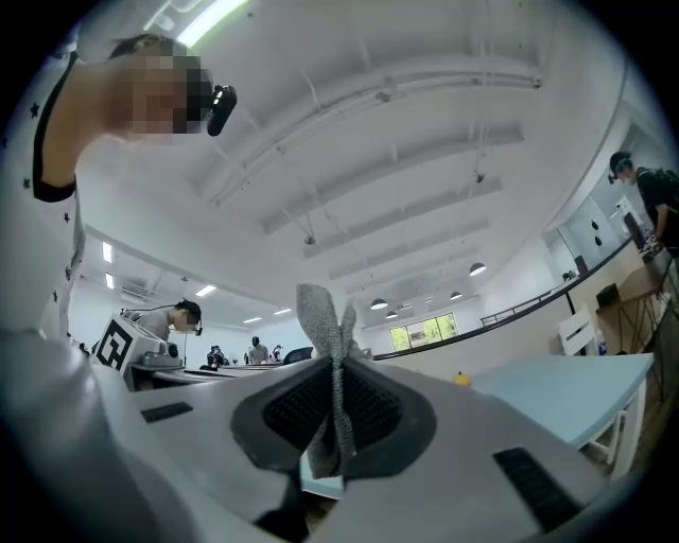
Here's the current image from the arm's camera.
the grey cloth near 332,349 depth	11 centimetres.
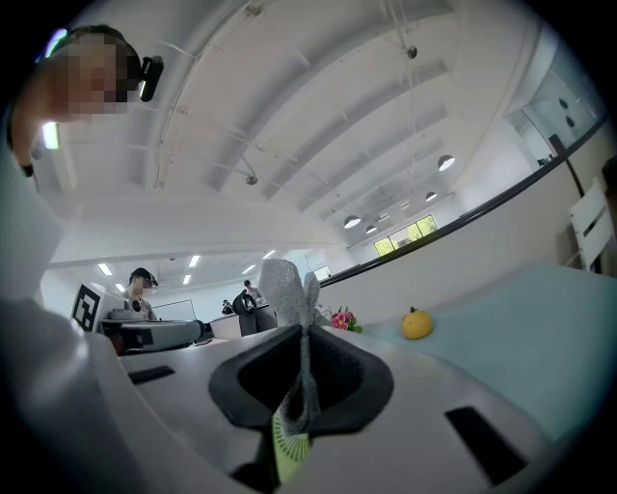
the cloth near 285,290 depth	12 centimetres.
